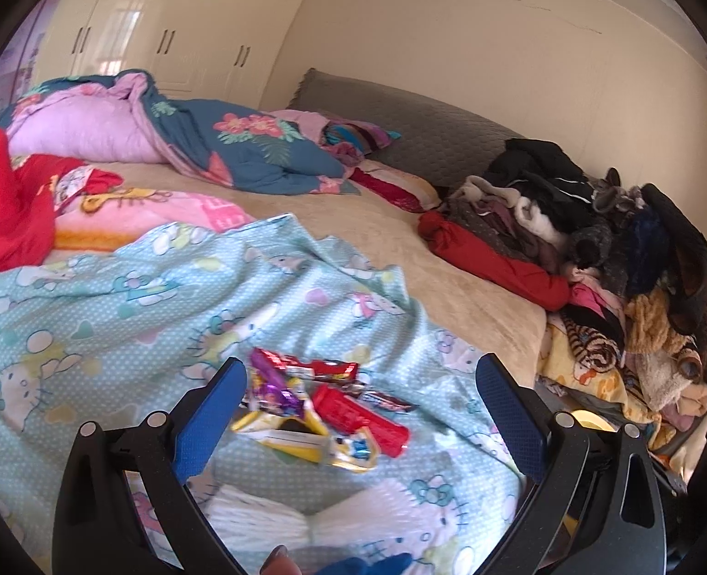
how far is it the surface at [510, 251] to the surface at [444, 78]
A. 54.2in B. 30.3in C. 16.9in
A
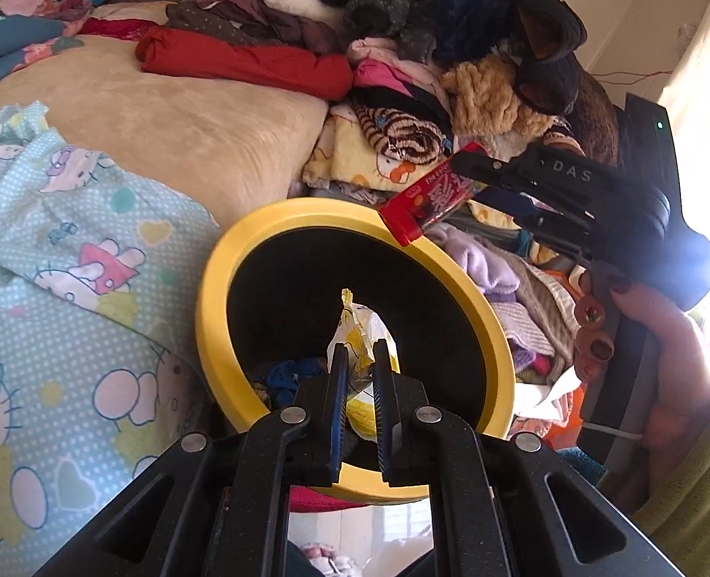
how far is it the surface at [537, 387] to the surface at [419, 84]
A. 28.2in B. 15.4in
A
